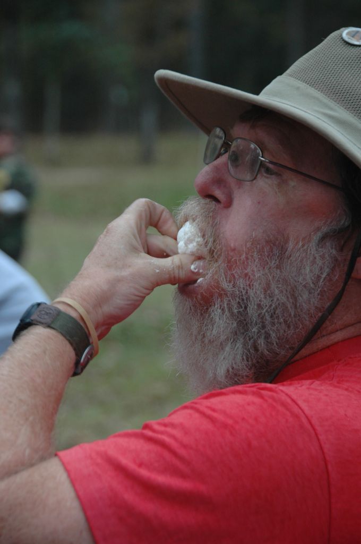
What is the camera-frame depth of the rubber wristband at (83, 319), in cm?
197.0
